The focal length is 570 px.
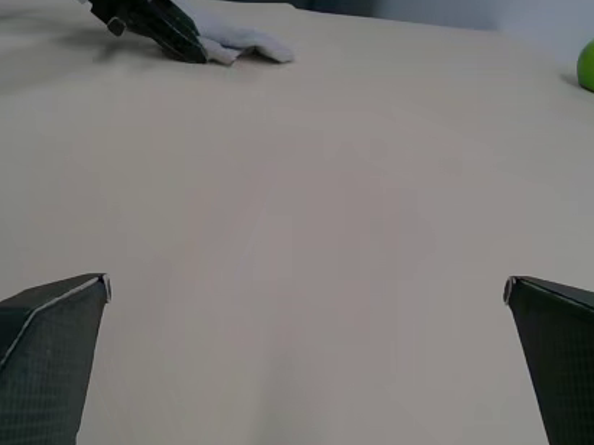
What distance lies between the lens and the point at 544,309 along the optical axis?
0.090 metres

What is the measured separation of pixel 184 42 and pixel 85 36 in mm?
97

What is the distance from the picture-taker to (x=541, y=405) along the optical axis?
0.295ft

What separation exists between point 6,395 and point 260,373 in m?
0.142

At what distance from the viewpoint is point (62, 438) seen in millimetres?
76

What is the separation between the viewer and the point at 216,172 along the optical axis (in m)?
0.322

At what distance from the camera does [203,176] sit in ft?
1.032

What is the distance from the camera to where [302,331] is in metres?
0.219

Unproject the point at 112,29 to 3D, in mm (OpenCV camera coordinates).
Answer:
(-147, -153, 451)

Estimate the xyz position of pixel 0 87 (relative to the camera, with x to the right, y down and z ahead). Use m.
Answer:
(-0.195, -0.089, 0.369)

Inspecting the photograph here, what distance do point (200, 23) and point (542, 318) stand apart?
49.7 cm

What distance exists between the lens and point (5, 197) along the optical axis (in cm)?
26.4

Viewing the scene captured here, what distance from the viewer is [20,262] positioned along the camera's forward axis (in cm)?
22.6

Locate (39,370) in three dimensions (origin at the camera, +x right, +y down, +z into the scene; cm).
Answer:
(-3.3, 1.9, 7.0)

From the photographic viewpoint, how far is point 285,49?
0.535 m
